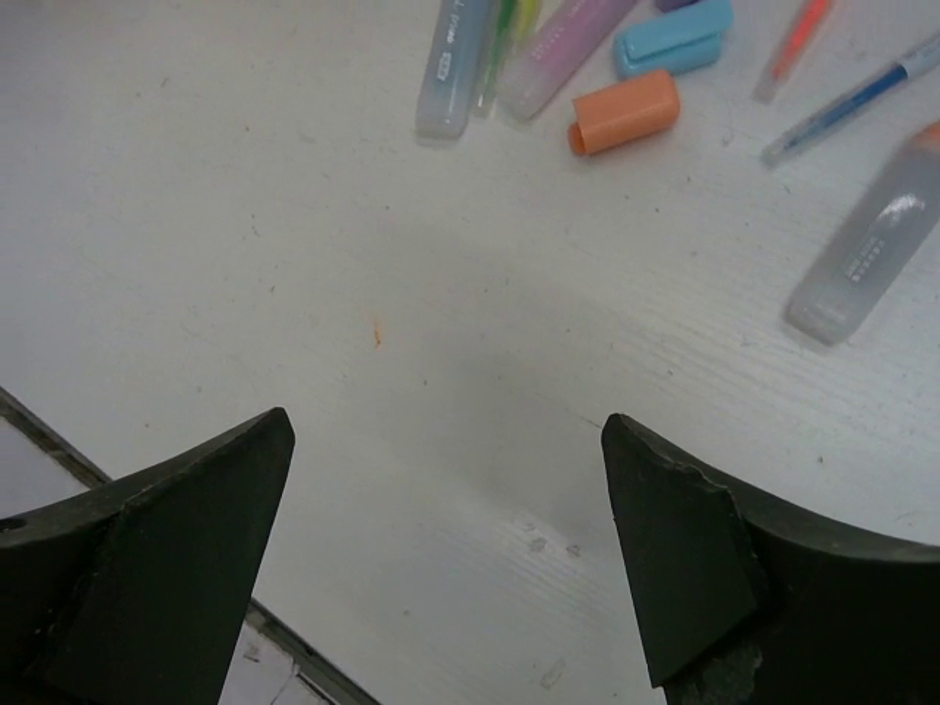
<question>Right or left: which way to slide the gripper toward the orange pen?</question>
<answer>right</answer>
<question>How much further along its pointing direction must the tool tip go to reach the level of the orange pen?</question>
<answer>6.2 in</answer>
